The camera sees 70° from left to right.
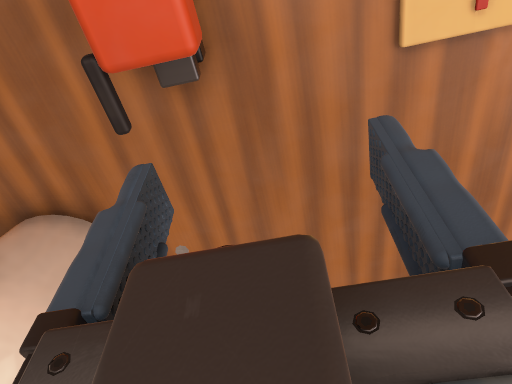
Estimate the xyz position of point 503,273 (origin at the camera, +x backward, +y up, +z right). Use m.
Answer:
(-0.076, -0.017, 0.052)

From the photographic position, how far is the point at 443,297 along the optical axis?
0.216 feet

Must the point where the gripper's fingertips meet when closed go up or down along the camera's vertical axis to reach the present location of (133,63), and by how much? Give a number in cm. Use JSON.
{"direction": "up", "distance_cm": 7.5}

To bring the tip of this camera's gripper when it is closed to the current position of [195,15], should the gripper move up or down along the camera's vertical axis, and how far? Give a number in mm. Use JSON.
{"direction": "up", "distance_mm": 109}

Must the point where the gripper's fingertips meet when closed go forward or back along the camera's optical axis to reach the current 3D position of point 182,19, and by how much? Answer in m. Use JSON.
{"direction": "forward", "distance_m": 0.066}

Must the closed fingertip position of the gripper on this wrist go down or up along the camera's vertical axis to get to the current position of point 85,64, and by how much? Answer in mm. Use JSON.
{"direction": "up", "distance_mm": 75}

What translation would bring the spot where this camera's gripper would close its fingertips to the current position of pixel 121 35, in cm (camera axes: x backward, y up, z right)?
(-7.0, 8.8, -8.8)

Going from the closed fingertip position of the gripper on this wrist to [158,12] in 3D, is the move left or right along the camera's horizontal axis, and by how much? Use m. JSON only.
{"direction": "left", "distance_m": 0.062}

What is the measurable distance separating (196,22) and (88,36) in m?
0.07

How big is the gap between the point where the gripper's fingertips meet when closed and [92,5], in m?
0.15

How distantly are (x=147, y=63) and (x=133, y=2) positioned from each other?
3.7 cm

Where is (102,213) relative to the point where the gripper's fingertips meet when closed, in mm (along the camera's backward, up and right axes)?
(28, -18, -58)

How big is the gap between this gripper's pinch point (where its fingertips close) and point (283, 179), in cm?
26.3

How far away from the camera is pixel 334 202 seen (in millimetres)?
442

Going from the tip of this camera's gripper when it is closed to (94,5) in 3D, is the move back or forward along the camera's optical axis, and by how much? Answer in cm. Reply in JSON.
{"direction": "forward", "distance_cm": 6.0}

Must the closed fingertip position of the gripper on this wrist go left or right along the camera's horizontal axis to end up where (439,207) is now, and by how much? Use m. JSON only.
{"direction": "right", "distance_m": 0.046}

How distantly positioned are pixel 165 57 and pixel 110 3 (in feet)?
0.14

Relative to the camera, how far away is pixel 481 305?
6.3 centimetres

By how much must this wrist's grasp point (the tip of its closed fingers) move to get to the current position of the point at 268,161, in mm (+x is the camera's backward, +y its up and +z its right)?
(-246, 24, 11)

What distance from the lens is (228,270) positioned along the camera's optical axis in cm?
5.3
